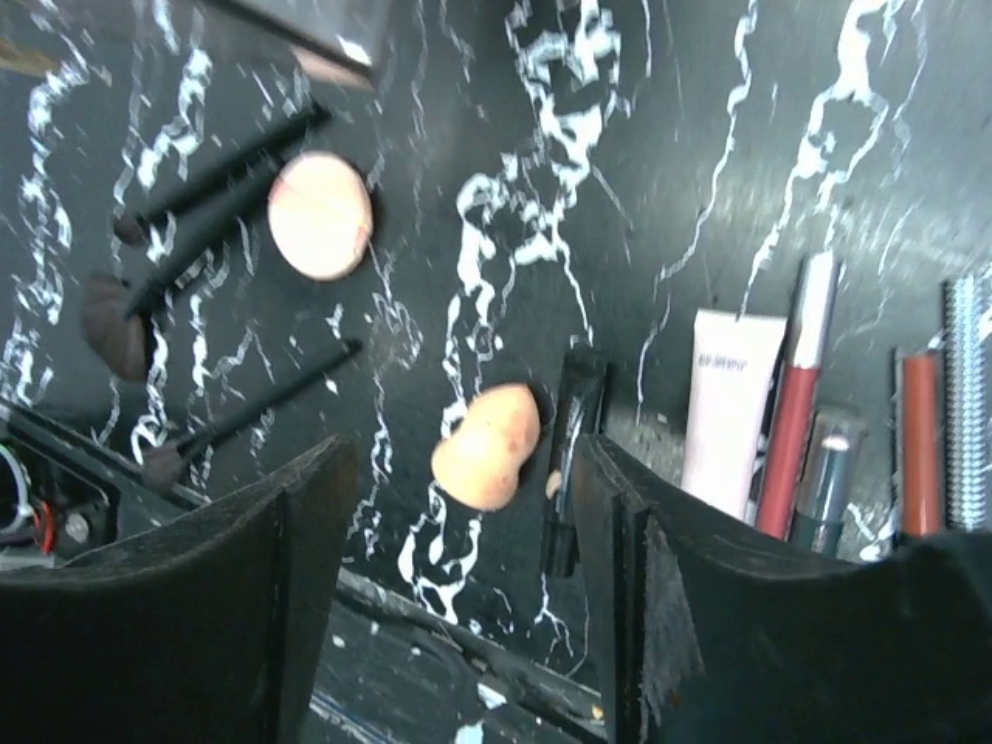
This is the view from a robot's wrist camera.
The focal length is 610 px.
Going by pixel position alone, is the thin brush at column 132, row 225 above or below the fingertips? Above
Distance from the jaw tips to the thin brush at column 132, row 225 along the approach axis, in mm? 222 mm
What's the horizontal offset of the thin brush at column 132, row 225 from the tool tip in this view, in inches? Left 8.1 in
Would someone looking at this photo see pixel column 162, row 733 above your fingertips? No
